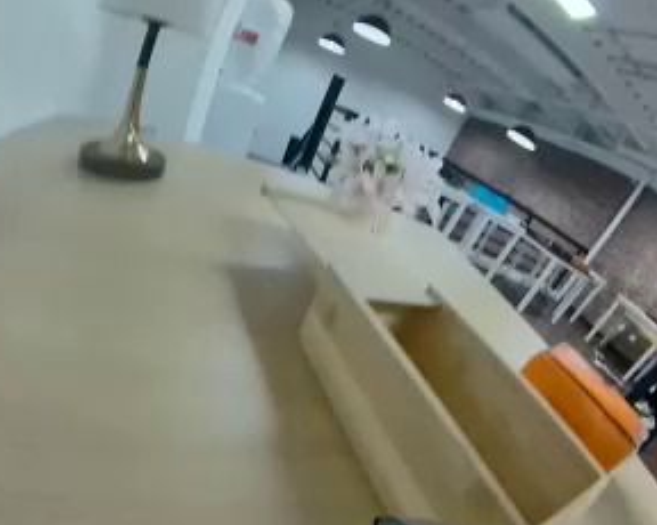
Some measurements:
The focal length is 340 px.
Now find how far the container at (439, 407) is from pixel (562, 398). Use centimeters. 25.1 centimeters
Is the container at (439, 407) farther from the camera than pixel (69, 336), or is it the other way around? Pixel (69, 336)
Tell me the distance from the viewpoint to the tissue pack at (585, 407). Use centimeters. 28.6 centimeters
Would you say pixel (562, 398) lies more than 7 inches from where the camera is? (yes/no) Yes
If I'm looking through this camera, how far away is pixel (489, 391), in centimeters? 24.4 centimeters
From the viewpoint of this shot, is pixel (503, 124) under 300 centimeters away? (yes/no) No
